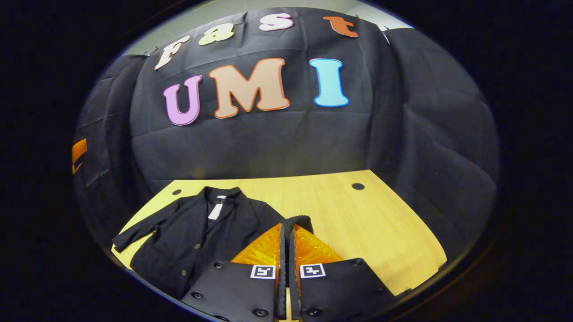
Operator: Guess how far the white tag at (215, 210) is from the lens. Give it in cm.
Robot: 45.5 cm
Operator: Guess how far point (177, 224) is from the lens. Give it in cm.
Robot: 36.8 cm
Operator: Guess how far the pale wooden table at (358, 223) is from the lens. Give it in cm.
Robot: 34.7 cm
